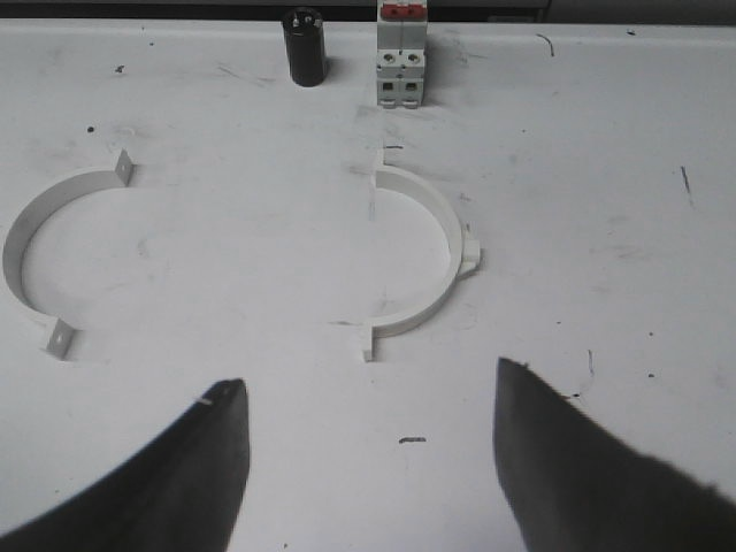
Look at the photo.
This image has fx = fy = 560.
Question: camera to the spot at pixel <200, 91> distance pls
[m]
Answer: Approximately 0.459 m.

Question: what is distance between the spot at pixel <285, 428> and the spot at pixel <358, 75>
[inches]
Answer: Approximately 11.2 in.

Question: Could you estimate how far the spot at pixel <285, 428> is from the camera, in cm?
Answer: Approximately 33.3 cm.

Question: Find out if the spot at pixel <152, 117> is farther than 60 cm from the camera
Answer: Nope.

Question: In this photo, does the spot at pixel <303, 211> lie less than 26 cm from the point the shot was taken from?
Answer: Nope.

